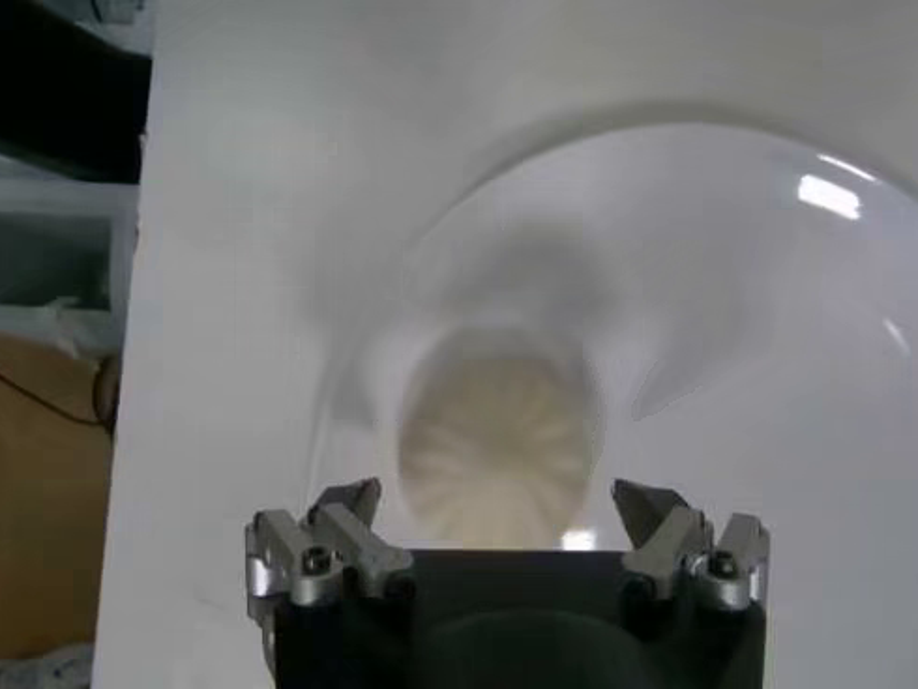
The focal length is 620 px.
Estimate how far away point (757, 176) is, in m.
0.265
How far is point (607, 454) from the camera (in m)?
0.274
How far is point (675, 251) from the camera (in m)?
0.273
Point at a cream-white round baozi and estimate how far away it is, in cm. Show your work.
Pixel: (499, 444)
Edges: (399, 452), (592, 452)
Size in pixels = 592 − 399 = 193 px
Actual size ≈ 8.5 cm
Depth = focal length × actual size / size in pixels = 620 × 8.5 / 193 = 27.3 cm
